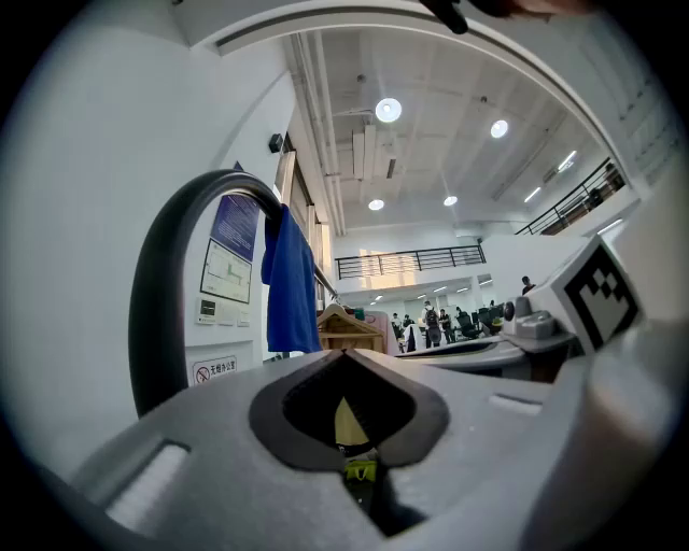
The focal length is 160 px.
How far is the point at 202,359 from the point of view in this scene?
1.411 feet

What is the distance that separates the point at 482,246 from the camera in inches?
202.52

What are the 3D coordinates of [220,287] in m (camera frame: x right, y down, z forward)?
(-0.485, 0.055, 0.543)

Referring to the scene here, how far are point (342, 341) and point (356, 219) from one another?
486.9cm

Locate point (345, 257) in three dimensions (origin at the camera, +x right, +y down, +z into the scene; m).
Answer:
(0.015, -0.523, 5.223)

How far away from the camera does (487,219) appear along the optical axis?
184.88 inches

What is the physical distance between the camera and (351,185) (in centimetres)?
439.5

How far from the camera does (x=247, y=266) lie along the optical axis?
2.433 feet

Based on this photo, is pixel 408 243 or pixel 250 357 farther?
pixel 408 243

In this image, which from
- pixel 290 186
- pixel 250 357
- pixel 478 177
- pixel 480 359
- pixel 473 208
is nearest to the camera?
pixel 480 359

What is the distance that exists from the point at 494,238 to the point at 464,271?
82.82 inches

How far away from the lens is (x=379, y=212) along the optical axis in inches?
202.98

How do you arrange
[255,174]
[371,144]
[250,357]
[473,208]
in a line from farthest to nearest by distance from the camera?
[473,208] → [371,144] → [255,174] → [250,357]

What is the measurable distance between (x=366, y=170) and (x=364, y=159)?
34.3 centimetres

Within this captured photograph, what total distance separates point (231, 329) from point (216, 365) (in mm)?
159

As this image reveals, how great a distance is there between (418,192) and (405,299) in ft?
12.030

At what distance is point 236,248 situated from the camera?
66.3cm

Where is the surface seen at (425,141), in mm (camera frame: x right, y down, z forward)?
(2013, -3292, 3120)

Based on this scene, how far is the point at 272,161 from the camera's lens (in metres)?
1.070

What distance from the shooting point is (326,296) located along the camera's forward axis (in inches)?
156.69

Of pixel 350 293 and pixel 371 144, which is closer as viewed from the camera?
pixel 371 144

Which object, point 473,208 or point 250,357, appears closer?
point 250,357

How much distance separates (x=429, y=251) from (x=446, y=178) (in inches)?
96.33
